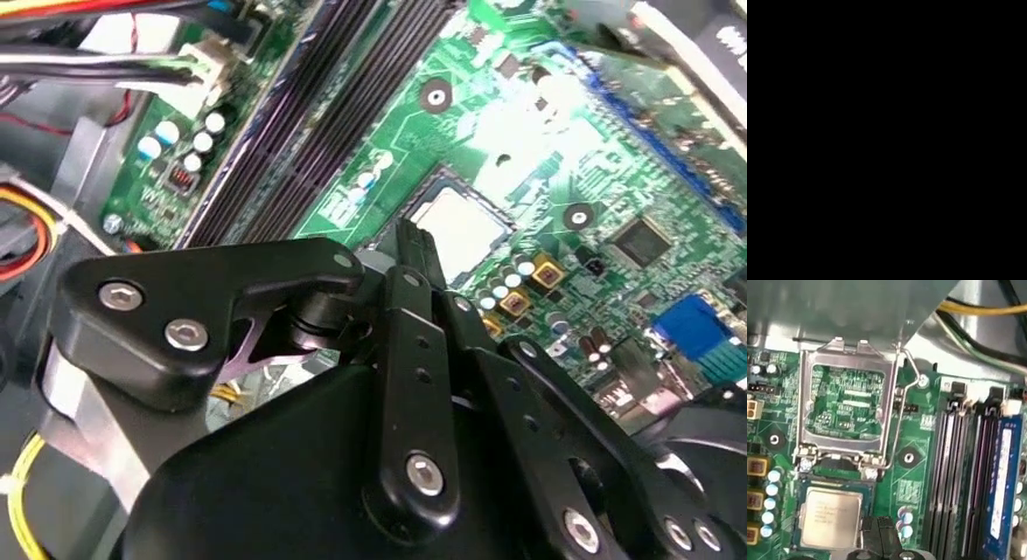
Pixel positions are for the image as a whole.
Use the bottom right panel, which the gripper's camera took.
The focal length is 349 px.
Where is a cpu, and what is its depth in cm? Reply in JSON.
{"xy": [831, 517], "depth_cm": 18.7}
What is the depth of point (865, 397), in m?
0.20
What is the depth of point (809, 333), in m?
0.18
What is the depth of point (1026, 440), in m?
0.20
